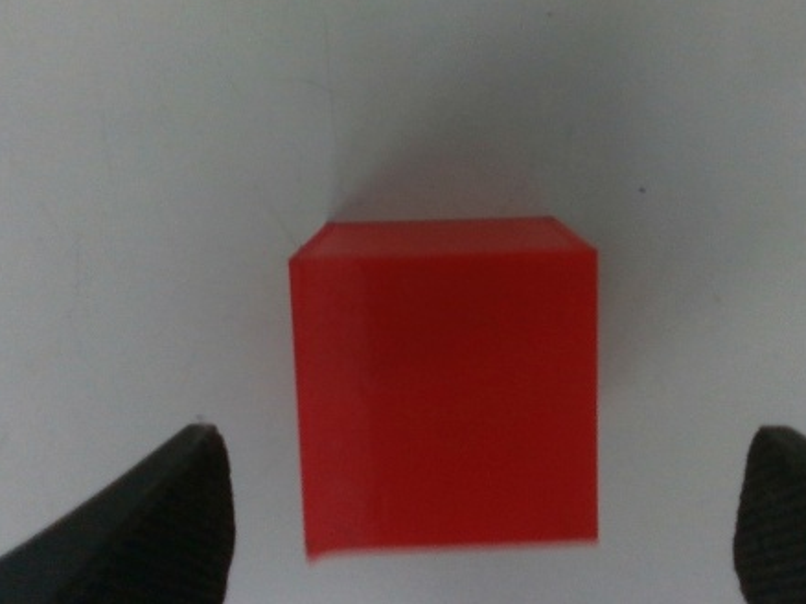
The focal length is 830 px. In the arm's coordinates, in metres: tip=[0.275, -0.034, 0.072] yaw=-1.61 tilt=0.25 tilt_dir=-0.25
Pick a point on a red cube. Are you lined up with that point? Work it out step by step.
Red cube: pixel (448, 383)
Where the gripper would land: (470, 468)
Gap right in the image ≈ -0.004 m
Gap up in the image ≈ 0.014 m
Image right, in the arm's axes = (cos(yaw), sin(yaw)) = (cos(-1.61), sin(-1.61)) = (-0.039, -0.999)
Image up, in the arm's axes = (-sin(yaw), cos(yaw)) = (0.999, -0.039)
Move = gap right · image right + gap up · image up = -0.004 · (-0.039, -0.999) + 0.014 · (0.999, -0.039) = (0.014, 0.003) m
New position = tip + move = (0.275, -0.034) + (0.014, 0.003) = (0.289, -0.031) m
Length of the move = √(0.014² + 0.003²) = 0.014 m
Lined up (within 0.02 m)? 0.014 < 0.02, so yes
